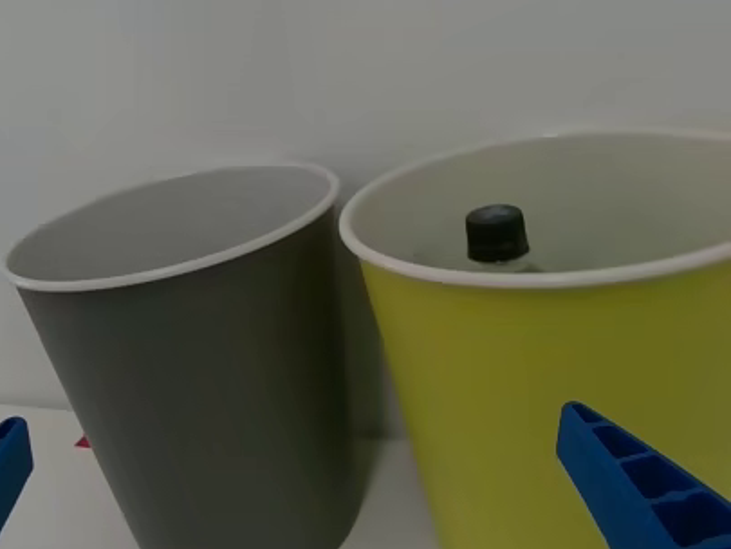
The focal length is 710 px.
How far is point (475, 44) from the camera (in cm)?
40.7
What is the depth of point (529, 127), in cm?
41.5
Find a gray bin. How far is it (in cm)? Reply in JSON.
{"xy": [206, 354], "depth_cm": 35.9}
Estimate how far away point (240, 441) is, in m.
0.39
